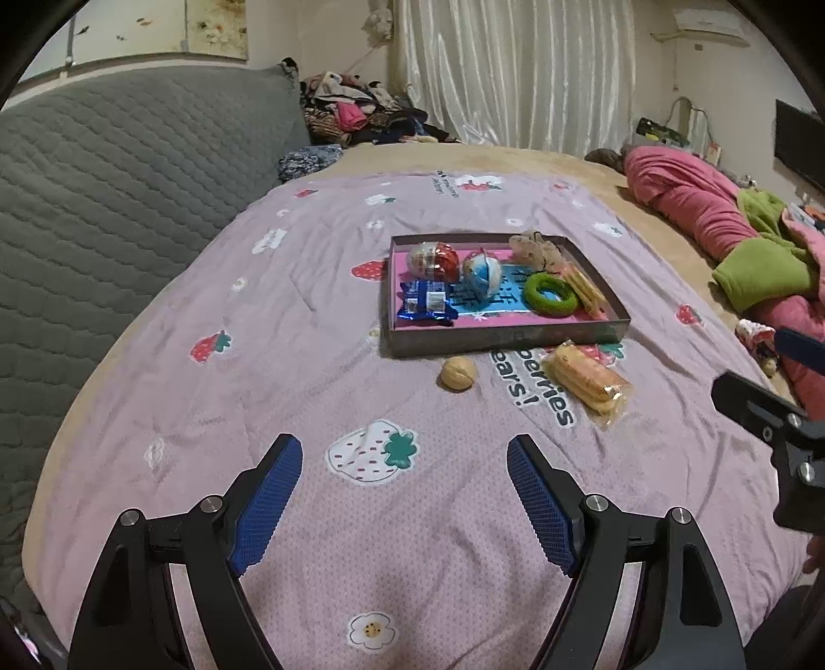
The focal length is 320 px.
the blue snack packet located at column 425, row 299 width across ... 5.7 centimetres
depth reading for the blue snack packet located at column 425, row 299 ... 37.4 centimetres
